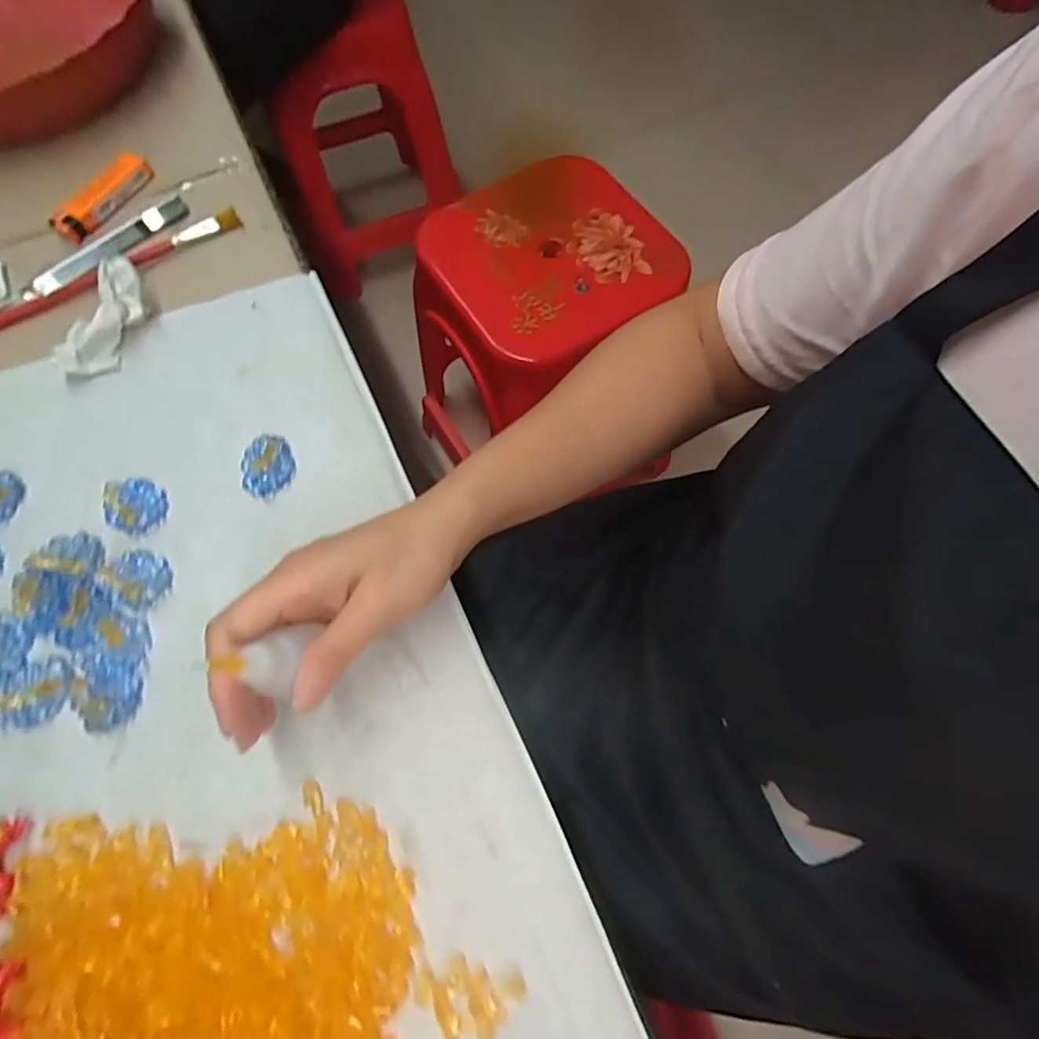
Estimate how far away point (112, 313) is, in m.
0.332
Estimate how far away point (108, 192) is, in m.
0.378
